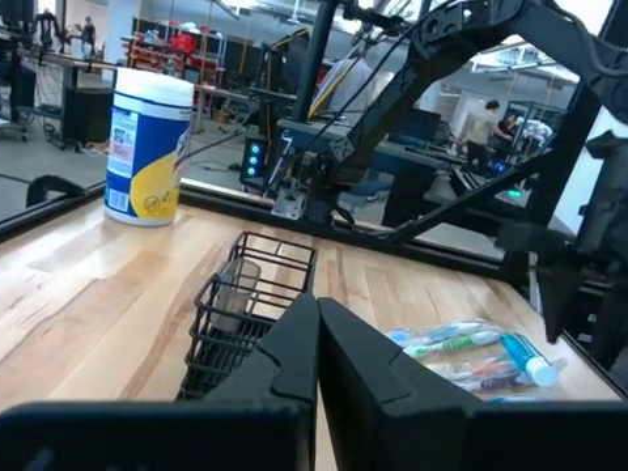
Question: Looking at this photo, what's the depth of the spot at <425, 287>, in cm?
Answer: 68.3 cm

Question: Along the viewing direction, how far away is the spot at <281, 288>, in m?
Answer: 0.549 m

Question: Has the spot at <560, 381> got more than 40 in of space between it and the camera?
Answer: no

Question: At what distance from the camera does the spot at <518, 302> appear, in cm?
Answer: 72.6 cm

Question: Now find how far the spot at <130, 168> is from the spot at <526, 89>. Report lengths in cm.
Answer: 371.0 cm

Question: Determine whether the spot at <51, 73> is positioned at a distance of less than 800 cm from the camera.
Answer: yes

